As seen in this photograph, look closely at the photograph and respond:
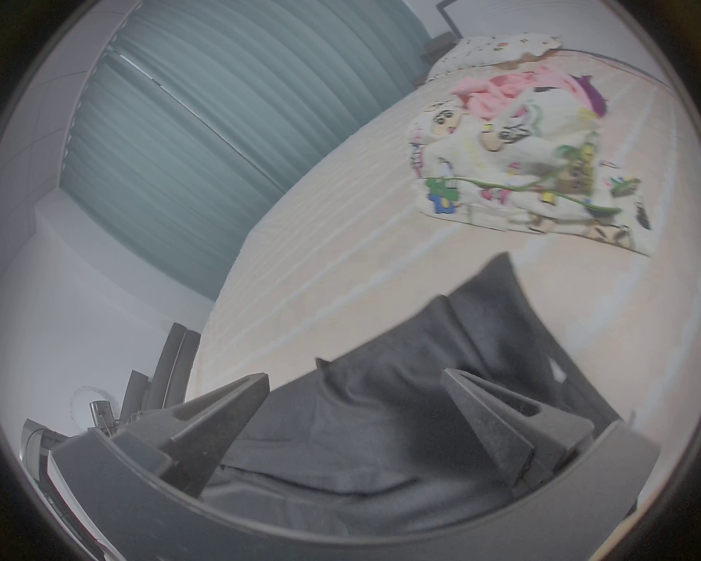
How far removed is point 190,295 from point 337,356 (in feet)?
8.040

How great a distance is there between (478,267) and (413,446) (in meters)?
0.145

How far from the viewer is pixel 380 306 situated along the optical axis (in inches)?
7.58

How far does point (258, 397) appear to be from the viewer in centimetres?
7.5

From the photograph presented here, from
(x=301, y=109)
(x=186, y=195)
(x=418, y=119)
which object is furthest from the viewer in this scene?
(x=186, y=195)

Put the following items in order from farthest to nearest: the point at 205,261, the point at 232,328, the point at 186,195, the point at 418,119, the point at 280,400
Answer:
the point at 205,261 > the point at 186,195 > the point at 232,328 > the point at 418,119 > the point at 280,400

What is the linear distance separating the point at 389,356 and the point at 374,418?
1.88 inches

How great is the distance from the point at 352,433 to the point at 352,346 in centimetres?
8.4

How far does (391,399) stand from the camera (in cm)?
12.0

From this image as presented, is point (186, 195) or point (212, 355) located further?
point (186, 195)

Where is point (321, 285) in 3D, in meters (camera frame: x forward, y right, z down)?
(0.281, -0.043, 0.006)

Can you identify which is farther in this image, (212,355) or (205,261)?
(205,261)

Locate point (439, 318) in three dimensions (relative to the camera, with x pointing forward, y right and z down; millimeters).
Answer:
(126, 63, 27)

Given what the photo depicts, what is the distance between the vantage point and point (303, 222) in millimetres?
505

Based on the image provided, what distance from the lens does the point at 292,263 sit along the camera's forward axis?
0.392 metres

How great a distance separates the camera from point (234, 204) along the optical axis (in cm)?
138.2

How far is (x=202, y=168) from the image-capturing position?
1.118 meters

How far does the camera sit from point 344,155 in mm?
697

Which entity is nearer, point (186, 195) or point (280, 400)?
point (280, 400)

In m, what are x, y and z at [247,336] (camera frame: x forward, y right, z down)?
(0.358, -0.214, 0.115)

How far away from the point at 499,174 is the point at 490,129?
4.3cm

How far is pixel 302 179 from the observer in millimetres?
1022

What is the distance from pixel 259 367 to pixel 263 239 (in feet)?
2.046
